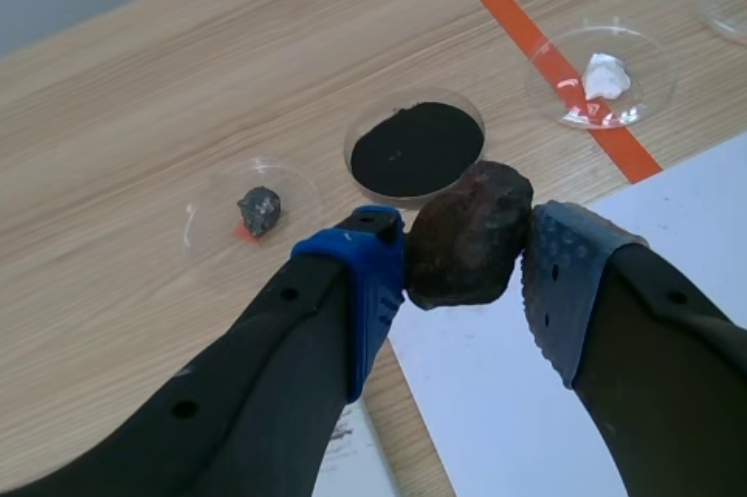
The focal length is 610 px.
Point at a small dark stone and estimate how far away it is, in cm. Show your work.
Location: (464, 245)
Opposite edges: (438, 305), (498, 164)
Apparent size = sqrt((498 - 438)^2 + (305 - 164)^2) = 153 px
Physical size: about 3.7 cm
Distance = focal length * physical size / apparent size = 610 * 3.7 / 153 = 14.8 cm
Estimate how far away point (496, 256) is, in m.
0.142
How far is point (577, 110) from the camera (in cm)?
37.7
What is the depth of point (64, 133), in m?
0.464
